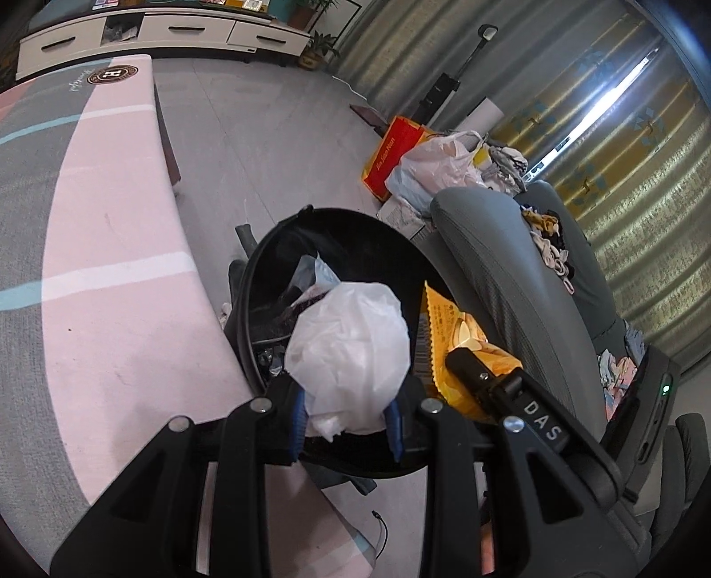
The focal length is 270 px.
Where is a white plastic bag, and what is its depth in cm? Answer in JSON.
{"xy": [349, 346], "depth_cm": 8.7}
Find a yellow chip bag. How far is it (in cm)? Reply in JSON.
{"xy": [453, 328], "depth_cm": 17.3}
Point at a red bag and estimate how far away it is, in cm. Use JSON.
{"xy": [403, 135], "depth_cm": 95.0}
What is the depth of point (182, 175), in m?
0.68
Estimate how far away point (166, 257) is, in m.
0.15
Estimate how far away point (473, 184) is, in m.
0.85
